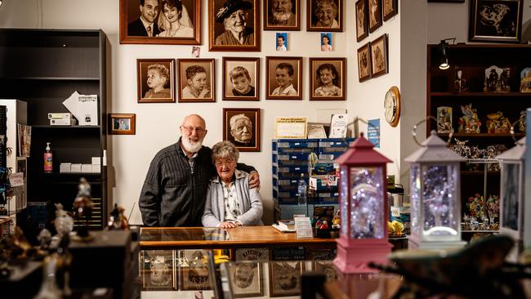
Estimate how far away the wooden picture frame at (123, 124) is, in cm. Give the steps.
Endpoints: (108, 124), (135, 124)
Real size ≈ 31.3 cm
Apparent size = 135 - 108 = 27 px
Focal length ≈ 500 px
Depth = focal length * real size / apparent size = 500 * 31.3 / 27 = 579.6 cm
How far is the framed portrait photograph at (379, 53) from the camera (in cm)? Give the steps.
Endpoints: (379, 36), (380, 75)
Real size ≈ 35.8 cm
Apparent size = sqrt((380 - 379)^2 + (75 - 36)^2) = 39 px
Depth = focal length * real size / apparent size = 500 * 35.8 / 39 = 459.0 cm
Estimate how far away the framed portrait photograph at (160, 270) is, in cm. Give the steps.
Endpoints: (158, 250), (158, 290)
Real size ≈ 22.8 cm
Apparent size = 290 - 250 = 40 px
Depth = focal length * real size / apparent size = 500 * 22.8 / 40 = 285.0 cm
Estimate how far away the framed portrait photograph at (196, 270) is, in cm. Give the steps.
Endpoints: (194, 249), (194, 290)
Real size ≈ 22.8 cm
Apparent size = 290 - 249 = 41 px
Depth = focal length * real size / apparent size = 500 * 22.8 / 41 = 278.0 cm
